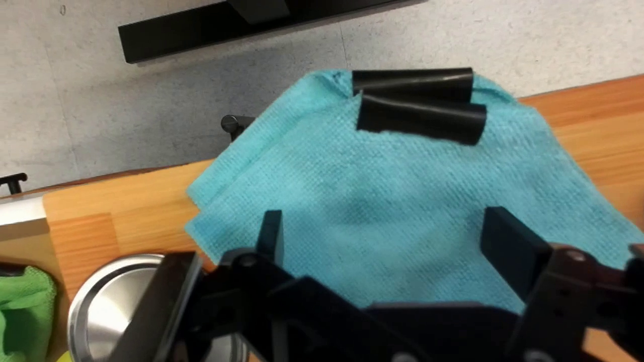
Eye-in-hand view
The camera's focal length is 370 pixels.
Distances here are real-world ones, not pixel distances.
Q1. how far away is the spot at (x=387, y=51) from the spot at (x=313, y=232)
A1. 62.4 cm.

Q2. What's the range from the camera to the spot at (x=336, y=157)?
A2. 16.7 cm.

Q3. Quick one: the spot at (x=387, y=51) nearer the lens than the spot at (x=313, y=232)?
A3. Nope.

Q4. What's farther from the viewpoint: the spot at (x=369, y=266) or the spot at (x=610, y=73)?
A4. The spot at (x=610, y=73).

Q5. What's the extra depth of the spot at (x=622, y=39) beyond the spot at (x=280, y=164)?
A5. 50.7 cm.

